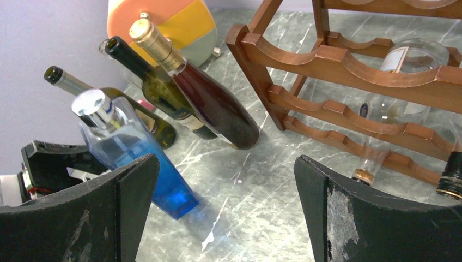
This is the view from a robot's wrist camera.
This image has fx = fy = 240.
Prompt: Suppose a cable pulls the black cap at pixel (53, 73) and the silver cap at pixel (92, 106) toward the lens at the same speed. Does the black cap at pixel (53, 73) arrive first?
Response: No

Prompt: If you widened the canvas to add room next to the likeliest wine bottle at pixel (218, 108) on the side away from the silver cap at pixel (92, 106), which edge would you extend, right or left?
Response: Right

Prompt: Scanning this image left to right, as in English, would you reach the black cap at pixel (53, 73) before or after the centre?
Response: Before

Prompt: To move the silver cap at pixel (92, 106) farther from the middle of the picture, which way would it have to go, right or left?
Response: Left

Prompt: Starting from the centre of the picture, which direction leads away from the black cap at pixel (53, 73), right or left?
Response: Right

